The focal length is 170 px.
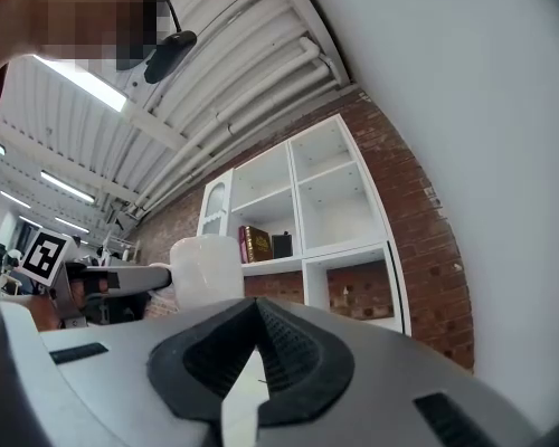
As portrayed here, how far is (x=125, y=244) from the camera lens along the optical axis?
2094 millimetres

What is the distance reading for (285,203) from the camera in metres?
0.872

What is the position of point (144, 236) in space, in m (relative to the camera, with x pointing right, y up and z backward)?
(-2.591, -0.289, -2.668)

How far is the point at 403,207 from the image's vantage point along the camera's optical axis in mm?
749

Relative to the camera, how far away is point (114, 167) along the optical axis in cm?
196.7

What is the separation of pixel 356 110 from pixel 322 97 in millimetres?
362

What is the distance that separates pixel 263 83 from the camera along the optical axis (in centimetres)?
104.1

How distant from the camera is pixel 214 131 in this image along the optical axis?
1.532m

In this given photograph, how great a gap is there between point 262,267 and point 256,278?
0.342 m

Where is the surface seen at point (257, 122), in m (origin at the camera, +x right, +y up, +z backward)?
(-0.183, 0.933, -1.393)

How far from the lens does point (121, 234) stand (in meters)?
2.941

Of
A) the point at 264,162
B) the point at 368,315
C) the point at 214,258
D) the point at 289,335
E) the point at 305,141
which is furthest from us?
the point at 264,162

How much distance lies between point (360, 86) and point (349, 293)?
153.1cm

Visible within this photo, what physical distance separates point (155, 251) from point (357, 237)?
8.519 feet

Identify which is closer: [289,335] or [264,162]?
[289,335]

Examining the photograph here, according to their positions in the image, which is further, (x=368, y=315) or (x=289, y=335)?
(x=368, y=315)

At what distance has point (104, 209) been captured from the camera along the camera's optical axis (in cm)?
294.4

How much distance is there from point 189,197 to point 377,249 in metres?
2.208

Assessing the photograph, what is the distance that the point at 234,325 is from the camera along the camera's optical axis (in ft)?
0.273

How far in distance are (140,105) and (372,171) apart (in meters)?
2.358

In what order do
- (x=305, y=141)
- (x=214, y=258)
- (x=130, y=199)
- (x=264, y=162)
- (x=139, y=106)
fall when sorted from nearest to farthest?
(x=214, y=258) < (x=305, y=141) < (x=264, y=162) < (x=139, y=106) < (x=130, y=199)

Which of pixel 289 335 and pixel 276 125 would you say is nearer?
pixel 289 335

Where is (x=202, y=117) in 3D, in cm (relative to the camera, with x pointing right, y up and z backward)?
(-84.3, 120.0, -157.6)
